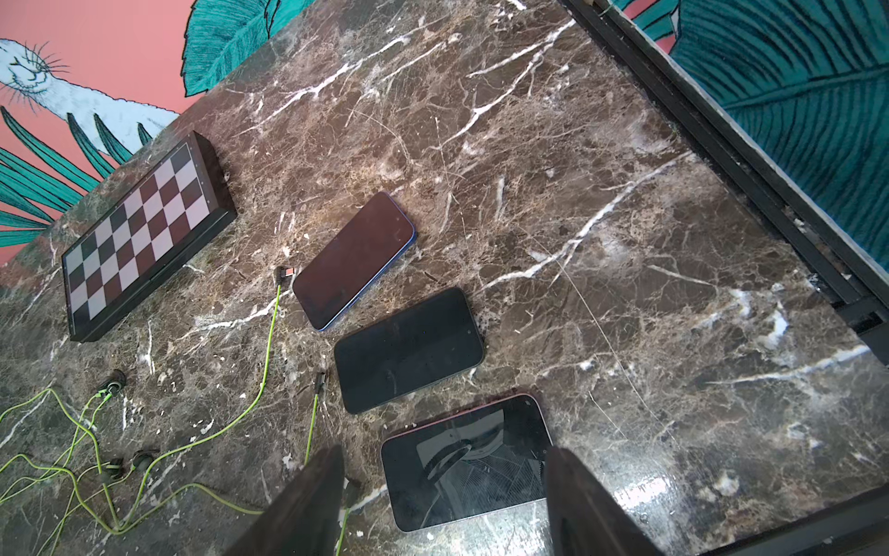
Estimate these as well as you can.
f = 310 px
Along the camera's viewing axis, the black phone at column 424, row 344 is 29 cm out.
The span of the black phone at column 424, row 344 from edge to edge is 7 cm.
Measured along its longest side, the black phone at column 424, row 344 is about 15 cm.
The checkerboard at column 171, row 213 and the black phone at column 424, row 344 sit about 39 cm from each other.
